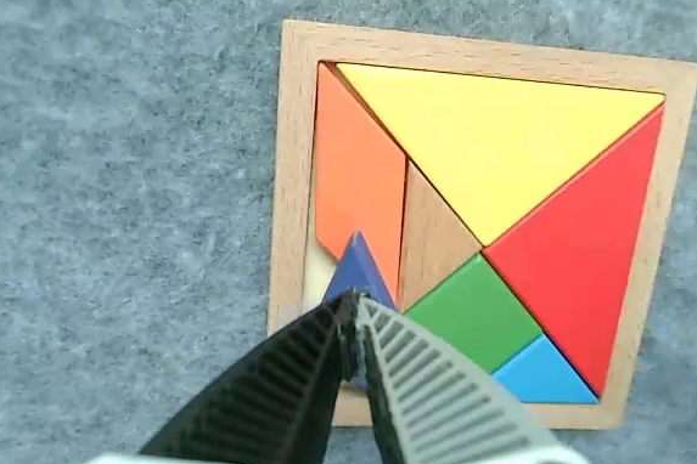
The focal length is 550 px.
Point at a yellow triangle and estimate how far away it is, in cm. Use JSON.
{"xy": [498, 142], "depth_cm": 16.0}
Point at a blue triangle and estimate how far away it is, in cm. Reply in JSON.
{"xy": [538, 375], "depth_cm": 18.1}
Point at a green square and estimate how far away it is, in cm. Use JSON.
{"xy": [470, 311], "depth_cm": 17.2}
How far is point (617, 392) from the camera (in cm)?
18.8
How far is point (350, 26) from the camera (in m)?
0.149
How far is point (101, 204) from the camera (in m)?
0.162
